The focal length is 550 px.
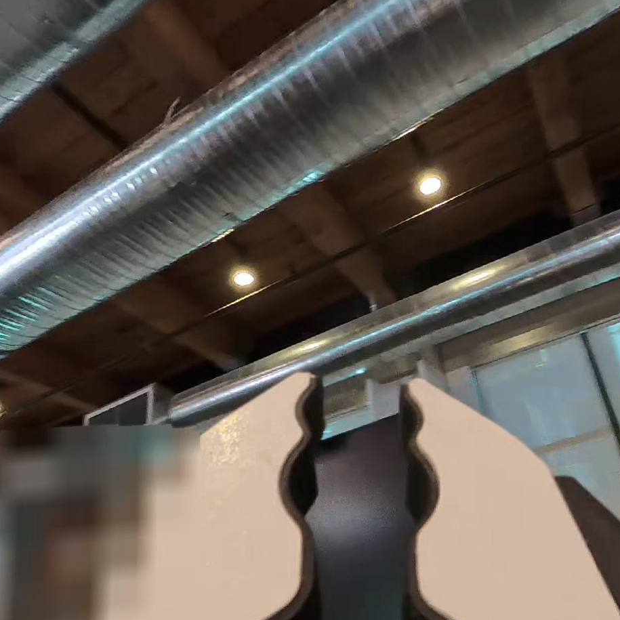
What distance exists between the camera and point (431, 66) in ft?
6.133

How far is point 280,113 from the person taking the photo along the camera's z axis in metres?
2.005

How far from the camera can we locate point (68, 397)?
170.56 inches

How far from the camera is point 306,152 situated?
211.1cm

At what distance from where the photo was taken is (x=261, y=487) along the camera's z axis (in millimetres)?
90

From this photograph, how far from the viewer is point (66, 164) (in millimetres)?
3038

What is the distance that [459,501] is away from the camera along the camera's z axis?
3.26 inches

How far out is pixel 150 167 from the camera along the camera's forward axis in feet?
7.256

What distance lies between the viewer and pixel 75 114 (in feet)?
9.247
